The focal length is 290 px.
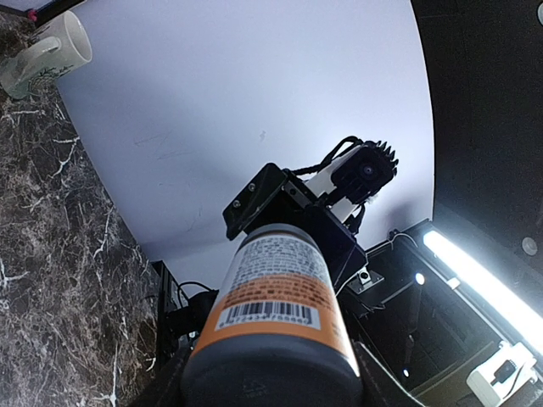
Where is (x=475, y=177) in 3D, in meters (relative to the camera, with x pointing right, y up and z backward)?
(2.183, 0.280, -2.452)

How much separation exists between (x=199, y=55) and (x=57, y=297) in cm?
55.7

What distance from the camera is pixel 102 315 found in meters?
0.389

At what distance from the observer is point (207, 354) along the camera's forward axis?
65 millimetres

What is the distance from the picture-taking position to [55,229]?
356 mm

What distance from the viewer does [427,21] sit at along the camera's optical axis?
84.30 inches

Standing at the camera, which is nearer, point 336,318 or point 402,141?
point 336,318

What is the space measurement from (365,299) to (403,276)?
151 mm

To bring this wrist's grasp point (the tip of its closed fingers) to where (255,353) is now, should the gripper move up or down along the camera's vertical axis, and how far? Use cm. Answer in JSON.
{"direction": "up", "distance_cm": 2.0}

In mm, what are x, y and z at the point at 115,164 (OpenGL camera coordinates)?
(-361, 97, -645)

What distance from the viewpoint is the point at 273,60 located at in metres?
0.634

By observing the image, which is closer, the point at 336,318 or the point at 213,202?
the point at 336,318

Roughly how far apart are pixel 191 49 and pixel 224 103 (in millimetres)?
150

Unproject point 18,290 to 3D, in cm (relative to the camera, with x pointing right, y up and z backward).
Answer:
(-27.7, -9.6, -23.7)

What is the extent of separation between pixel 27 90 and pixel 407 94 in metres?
0.906

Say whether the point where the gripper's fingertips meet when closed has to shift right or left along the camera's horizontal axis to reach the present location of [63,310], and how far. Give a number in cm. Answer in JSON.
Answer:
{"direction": "left", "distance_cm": 26.6}

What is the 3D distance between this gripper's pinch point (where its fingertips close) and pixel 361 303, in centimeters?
83.9

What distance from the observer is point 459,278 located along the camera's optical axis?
0.663m

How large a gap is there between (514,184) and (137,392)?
287.2 centimetres

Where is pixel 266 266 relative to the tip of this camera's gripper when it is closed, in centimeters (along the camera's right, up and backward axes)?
(-0.1, 3.2, -1.2)

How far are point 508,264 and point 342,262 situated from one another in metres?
2.735

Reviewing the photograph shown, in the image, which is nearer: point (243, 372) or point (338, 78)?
point (243, 372)

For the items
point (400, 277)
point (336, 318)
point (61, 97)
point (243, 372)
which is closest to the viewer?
point (243, 372)

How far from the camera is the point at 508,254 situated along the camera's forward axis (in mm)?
1957

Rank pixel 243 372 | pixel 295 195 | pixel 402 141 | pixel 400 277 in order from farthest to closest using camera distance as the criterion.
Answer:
pixel 400 277
pixel 402 141
pixel 295 195
pixel 243 372

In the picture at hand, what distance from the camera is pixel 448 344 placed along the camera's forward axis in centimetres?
321.7

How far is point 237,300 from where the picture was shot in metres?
0.085
